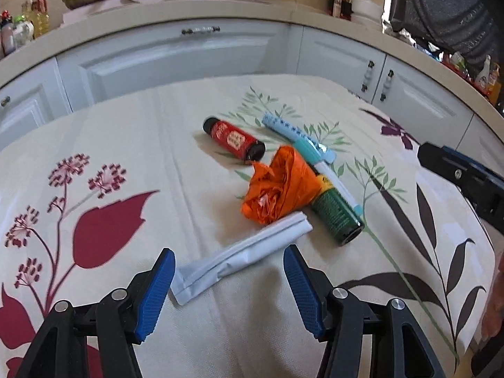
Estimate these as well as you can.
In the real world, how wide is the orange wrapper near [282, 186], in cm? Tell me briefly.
Edge to edge, the orange wrapper near [282, 186] spans 5.1 cm.

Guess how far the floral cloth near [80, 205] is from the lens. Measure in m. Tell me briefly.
The estimated depth of the floral cloth near [80, 205] from the camera is 0.153 m.

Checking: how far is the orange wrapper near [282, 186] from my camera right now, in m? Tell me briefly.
The orange wrapper near [282, 186] sits 0.131 m from the camera.

